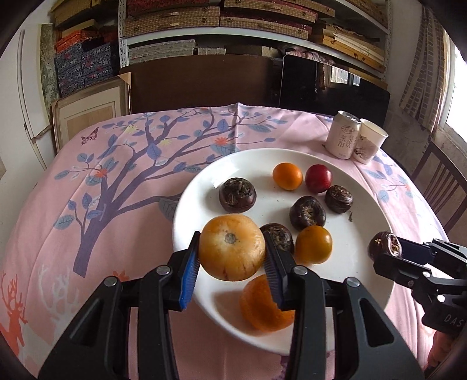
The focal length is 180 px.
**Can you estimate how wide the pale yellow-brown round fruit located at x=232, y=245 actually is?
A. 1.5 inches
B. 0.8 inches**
A. 1.5 inches

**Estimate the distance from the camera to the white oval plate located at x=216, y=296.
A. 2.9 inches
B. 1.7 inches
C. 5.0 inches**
C. 5.0 inches

